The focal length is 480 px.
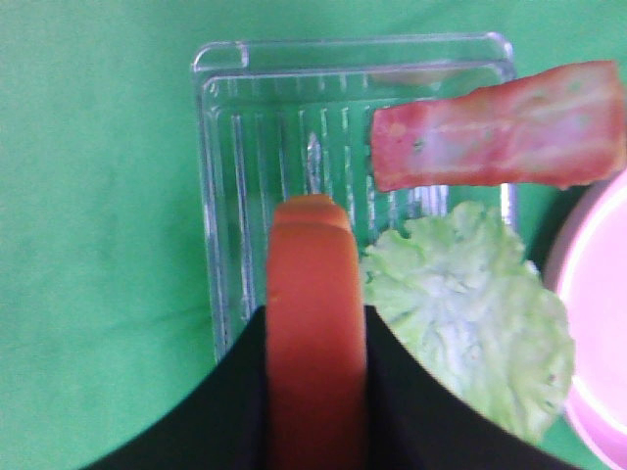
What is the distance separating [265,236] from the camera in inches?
9.50

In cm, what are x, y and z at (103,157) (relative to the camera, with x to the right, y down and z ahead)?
(-9.6, -2.6, 22.4)

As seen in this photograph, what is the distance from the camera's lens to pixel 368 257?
250 mm

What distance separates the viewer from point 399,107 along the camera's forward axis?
24.6 cm

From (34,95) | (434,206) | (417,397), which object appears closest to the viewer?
(417,397)

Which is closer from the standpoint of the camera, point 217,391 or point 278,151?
point 217,391

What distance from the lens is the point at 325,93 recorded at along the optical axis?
0.239 m

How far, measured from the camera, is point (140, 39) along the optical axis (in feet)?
0.729

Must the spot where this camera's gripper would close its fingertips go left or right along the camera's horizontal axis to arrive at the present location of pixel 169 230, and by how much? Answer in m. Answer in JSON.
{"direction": "left", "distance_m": 0.068}

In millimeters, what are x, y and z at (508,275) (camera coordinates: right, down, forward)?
(87, 27, 214)

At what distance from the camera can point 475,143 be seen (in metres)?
0.228

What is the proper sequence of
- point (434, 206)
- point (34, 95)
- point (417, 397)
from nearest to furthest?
point (417, 397)
point (34, 95)
point (434, 206)

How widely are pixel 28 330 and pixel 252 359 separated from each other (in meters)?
0.180

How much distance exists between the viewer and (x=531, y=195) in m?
0.269

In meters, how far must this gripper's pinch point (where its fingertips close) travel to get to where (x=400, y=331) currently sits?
0.141

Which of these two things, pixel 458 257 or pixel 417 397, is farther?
pixel 458 257

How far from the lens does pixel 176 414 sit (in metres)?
0.073

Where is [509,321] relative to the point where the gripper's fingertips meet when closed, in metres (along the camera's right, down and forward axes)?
(0.089, 0.017, 0.097)

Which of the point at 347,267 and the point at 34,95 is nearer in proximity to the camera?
the point at 347,267

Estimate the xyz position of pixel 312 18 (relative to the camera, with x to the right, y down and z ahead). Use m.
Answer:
(0.000, -0.096, 0.237)

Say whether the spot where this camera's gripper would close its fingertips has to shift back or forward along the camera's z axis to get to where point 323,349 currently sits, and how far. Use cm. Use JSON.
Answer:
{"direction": "back", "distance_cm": 3.4}

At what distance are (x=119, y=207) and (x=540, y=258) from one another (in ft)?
0.732

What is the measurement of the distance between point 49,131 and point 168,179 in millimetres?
54

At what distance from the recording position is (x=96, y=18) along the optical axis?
0.715 ft

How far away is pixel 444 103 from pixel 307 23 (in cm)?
7.9

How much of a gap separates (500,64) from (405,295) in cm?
11.8

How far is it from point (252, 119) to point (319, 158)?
1.51 inches
